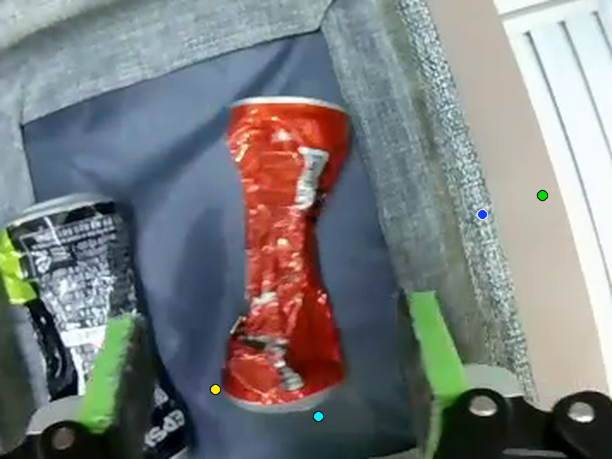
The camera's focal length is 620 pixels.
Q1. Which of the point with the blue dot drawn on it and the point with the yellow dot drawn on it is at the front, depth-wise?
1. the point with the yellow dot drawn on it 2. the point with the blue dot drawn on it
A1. 2

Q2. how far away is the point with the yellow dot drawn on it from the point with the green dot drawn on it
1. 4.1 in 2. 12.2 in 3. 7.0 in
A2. 3

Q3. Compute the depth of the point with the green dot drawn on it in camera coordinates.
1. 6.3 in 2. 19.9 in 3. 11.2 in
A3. 3

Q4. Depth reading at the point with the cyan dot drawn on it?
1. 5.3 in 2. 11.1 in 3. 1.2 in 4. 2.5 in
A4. 2

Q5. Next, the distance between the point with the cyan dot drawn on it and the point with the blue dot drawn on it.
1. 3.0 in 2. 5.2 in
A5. 2

